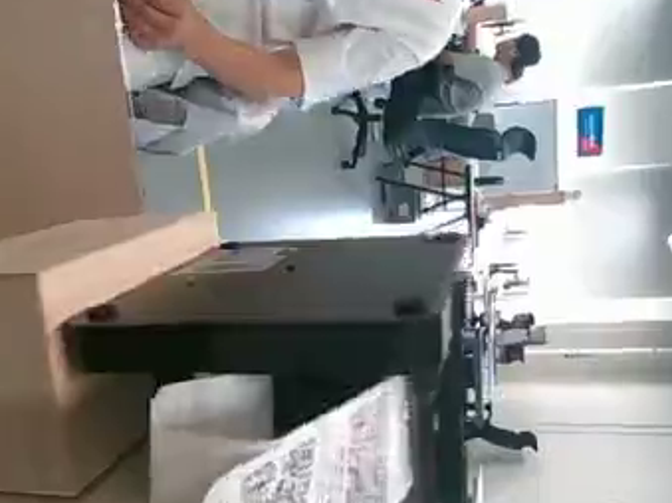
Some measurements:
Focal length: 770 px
Tell me the distance between the camera and the surface at [560, 191]. I need it in feet. Round it. Answer: 21
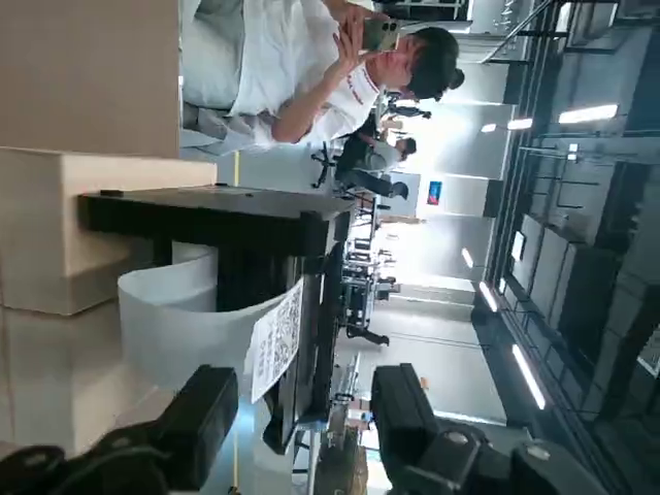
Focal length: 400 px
Tell me the distance between the camera and the surface at [552, 436]. I need it in feet. Round it. Answer: 15
